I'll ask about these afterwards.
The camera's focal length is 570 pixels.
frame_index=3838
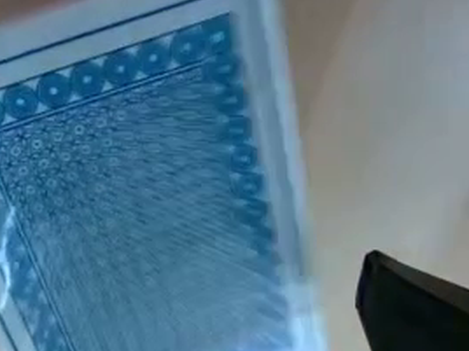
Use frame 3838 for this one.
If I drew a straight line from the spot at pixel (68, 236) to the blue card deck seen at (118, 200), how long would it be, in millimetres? ~11 mm
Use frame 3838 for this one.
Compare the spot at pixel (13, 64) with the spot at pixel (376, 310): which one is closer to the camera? The spot at pixel (13, 64)
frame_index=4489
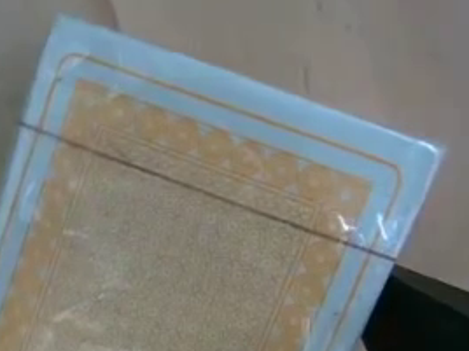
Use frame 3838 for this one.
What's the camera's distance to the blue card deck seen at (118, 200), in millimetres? ~99 mm
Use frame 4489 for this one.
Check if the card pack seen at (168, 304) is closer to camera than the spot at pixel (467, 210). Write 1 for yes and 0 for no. 1
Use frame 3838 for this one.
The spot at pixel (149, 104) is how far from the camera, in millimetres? ~94 mm
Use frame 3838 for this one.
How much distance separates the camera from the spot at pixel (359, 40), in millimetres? ~127 mm
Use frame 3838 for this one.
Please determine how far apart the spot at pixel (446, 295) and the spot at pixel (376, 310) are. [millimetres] ~21 mm
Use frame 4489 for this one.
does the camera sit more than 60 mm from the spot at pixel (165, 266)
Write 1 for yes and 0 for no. 1
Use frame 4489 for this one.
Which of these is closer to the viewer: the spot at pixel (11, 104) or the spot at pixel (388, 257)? The spot at pixel (388, 257)
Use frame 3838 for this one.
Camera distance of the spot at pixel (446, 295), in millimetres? ~98 mm
